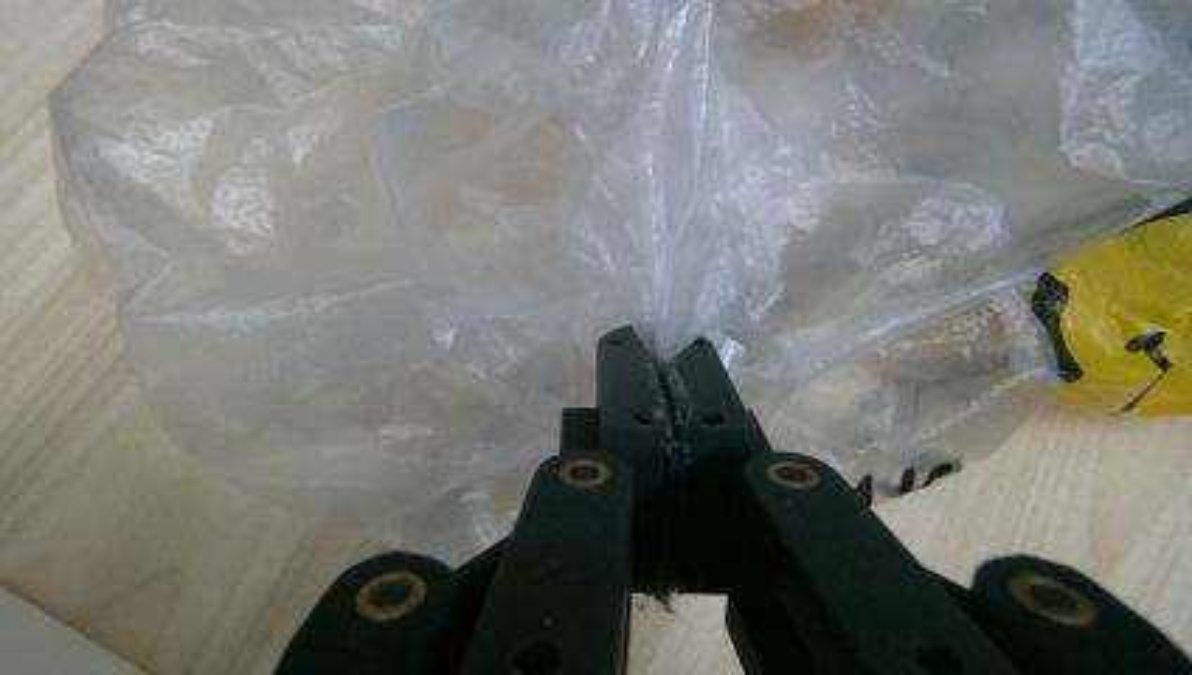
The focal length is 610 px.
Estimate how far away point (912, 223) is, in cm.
11.4
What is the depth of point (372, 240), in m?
0.110
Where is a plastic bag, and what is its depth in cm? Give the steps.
Location: (394, 189)
Endpoints: (96, 279), (1027, 279)
Size in the image = 1027 − 96 = 931 px
True size ≈ 16.1 cm
Depth = focal length × true size ÷ size in the image = 610 × 16.1 ÷ 931 = 10.5 cm
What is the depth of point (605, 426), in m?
0.079
